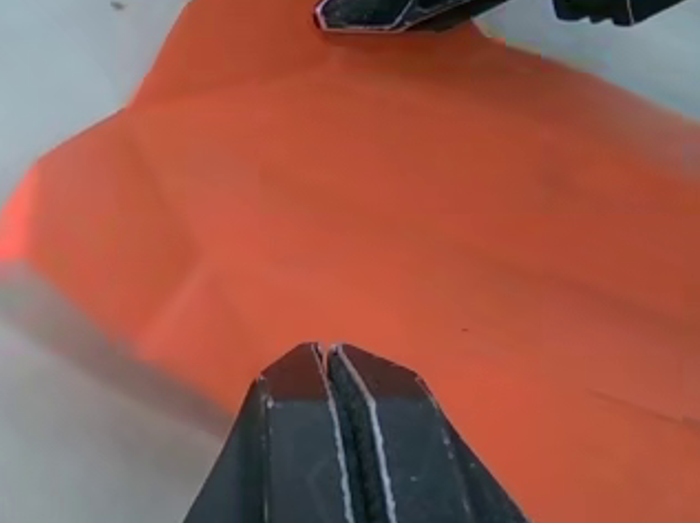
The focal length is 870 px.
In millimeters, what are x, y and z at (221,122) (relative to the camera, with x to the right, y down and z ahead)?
(-25, -27, 169)

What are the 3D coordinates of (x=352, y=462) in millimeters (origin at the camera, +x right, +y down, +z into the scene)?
(0, 16, 70)

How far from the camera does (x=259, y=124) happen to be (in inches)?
6.77

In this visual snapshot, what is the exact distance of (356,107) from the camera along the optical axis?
0.187m

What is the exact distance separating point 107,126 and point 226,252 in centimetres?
3.9

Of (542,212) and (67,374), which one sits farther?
(542,212)

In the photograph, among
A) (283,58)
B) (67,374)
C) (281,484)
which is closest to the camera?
(281,484)

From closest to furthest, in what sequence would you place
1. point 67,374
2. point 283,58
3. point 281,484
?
1. point 281,484
2. point 67,374
3. point 283,58

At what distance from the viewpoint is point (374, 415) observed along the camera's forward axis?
7.4 centimetres

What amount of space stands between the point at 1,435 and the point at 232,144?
70 mm

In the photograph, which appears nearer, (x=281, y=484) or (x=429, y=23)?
(x=281, y=484)

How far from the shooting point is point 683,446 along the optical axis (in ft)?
0.500

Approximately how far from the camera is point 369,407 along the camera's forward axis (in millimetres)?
75

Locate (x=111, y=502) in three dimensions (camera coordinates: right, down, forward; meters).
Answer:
(-0.034, 0.035, 0.121)

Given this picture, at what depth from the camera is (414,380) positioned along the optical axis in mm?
81

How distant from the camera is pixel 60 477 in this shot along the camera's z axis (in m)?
0.122

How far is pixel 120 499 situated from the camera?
0.121 metres

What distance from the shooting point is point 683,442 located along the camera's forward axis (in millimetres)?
153

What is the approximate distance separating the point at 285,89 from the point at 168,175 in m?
0.041

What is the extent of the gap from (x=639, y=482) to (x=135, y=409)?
8.1 cm

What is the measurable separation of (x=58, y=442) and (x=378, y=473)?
0.073 metres

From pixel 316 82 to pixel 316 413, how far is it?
124 mm

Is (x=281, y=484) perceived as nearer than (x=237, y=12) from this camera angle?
Yes
